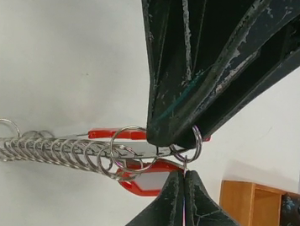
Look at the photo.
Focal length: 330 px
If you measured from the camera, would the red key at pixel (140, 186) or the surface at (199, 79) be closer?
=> the surface at (199, 79)
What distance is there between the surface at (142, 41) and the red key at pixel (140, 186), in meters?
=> 0.206 m
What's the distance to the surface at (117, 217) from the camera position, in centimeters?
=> 30.8 cm
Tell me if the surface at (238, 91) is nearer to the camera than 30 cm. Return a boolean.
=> true
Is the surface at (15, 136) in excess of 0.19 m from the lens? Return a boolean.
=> true
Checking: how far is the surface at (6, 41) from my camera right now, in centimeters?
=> 25.4 cm
